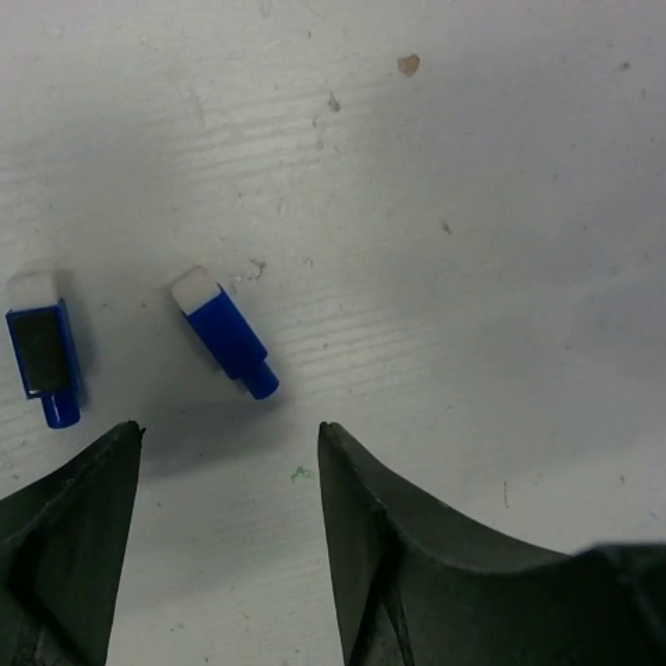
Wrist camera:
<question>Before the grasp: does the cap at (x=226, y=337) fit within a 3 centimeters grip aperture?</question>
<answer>yes</answer>
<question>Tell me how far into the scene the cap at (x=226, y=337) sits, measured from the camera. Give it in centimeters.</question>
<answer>14.7</answer>
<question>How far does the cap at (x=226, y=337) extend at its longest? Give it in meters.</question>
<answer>0.041</answer>
